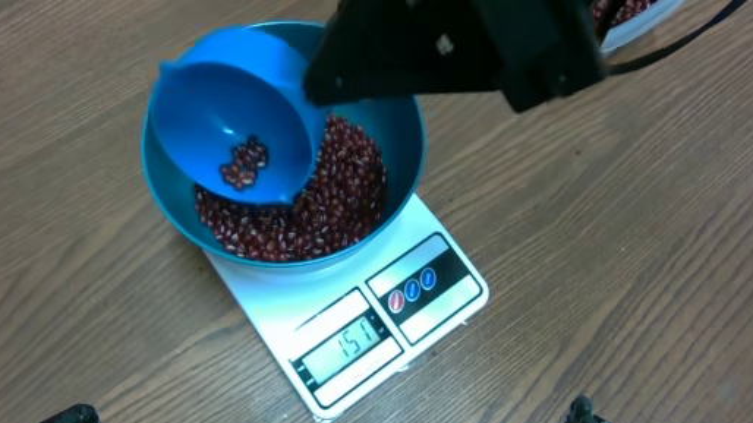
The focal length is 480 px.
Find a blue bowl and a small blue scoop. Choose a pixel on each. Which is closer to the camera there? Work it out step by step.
Blue bowl: pixel (407, 154), depth ≈ 30.1 cm
Small blue scoop: pixel (233, 116), depth ≈ 24.4 cm
Depths: 24.4 < 30.1
Answer: small blue scoop
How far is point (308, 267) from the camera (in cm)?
25.7
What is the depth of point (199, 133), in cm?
25.0
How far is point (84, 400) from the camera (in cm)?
32.2
